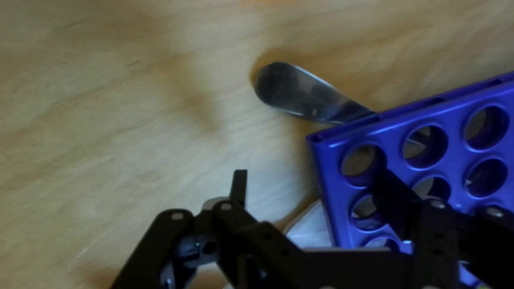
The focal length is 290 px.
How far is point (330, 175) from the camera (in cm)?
15.3
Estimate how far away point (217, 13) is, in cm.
13.8
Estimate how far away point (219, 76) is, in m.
0.152
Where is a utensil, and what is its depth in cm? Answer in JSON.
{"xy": [306, 94], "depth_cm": 16.2}
